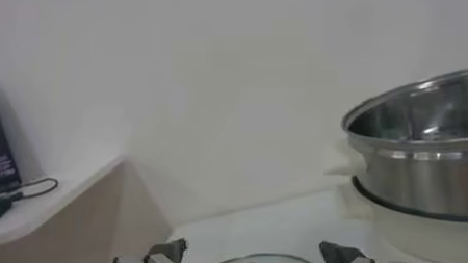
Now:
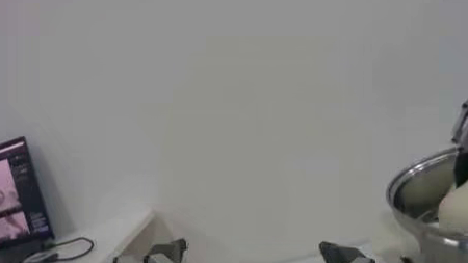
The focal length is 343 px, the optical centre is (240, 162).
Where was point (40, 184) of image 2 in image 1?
[4, 127]
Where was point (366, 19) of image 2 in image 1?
out of view
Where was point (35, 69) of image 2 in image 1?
out of view
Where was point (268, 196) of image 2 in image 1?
[237, 141]
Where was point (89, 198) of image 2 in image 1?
[57, 141]
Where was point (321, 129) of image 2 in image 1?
[291, 72]
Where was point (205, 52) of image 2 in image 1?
out of view
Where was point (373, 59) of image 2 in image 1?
[345, 0]
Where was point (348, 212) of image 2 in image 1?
[316, 157]
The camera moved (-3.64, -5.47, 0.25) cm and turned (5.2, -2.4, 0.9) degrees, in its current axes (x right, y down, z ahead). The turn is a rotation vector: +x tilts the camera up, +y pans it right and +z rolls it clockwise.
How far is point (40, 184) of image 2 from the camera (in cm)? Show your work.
Match in image 1: (4, 127)
Lens distortion: small
With the camera's turn undone = (4, 127) rotated by (-5.2, 2.4, -0.9) degrees = (25, 162)
Parallax in y = 162 - 184 = -22 px
Pixels from centre = 162 - 162 = 0 px
Depth = (focal length * move down - pixels from centre * move ahead) / parallax = (343 * (-5.47) - 0 * 0.25) / (-22) = (-1876.21 - 0) / (-22) = -1876.21 / (-22) = 85.3 cm
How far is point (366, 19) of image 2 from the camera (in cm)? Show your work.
Match in image 1: out of view, so can't triangulate
Depth ≈ 66.1 cm
